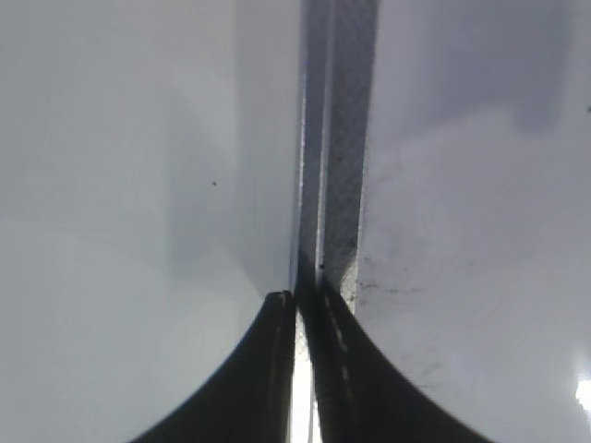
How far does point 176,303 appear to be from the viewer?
0.483 feet

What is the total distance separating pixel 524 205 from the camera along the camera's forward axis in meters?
0.138

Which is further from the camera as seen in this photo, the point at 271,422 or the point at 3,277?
the point at 3,277

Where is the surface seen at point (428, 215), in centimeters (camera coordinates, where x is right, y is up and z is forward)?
(4.0, -0.3, 13.7)

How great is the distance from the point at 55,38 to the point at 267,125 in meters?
0.061

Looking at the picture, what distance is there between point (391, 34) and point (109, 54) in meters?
0.077

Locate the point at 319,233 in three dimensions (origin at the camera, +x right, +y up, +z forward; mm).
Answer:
(7, -8, 138)

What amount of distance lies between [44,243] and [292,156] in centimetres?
8.0

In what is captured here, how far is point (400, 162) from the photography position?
13.3 centimetres

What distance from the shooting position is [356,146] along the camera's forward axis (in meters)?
0.132

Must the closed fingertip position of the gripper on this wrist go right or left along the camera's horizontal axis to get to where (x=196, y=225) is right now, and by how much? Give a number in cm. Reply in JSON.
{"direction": "left", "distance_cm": 3.3}

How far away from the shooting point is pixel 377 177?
0.439 ft

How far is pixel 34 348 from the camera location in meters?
0.150

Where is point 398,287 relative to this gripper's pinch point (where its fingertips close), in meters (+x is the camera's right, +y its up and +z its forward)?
(0.030, 0.010, 0.023)

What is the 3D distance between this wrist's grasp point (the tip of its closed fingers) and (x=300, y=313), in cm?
2.6

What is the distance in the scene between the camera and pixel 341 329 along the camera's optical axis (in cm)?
9.5

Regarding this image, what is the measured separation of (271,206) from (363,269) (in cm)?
3.5

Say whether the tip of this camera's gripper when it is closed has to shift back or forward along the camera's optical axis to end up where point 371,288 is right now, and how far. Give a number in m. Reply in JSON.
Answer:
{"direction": "forward", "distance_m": 0.023}

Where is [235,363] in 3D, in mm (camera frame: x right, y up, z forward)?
(-11, -28, 83)

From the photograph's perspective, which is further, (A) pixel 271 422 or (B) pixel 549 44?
(B) pixel 549 44

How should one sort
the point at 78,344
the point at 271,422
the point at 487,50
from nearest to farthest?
the point at 271,422, the point at 487,50, the point at 78,344

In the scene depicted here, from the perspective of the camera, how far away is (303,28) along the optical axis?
4.89 inches

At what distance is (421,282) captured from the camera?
0.143 metres

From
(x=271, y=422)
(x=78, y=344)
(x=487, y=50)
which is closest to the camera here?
(x=271, y=422)

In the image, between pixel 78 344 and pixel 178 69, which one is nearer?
pixel 178 69

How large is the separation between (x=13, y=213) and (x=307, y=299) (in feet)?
0.304

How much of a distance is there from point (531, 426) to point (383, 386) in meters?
0.118
